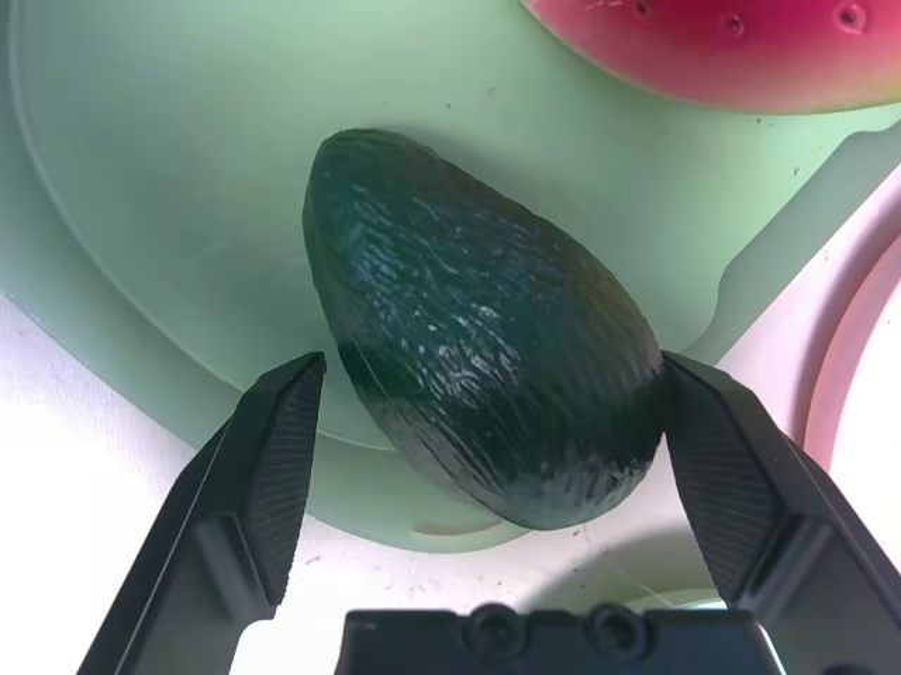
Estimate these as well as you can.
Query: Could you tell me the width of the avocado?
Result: ~55 millimeters
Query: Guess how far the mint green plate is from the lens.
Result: ~120 millimeters
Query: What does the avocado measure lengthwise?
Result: ~83 millimeters
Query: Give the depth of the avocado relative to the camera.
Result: ~96 millimeters
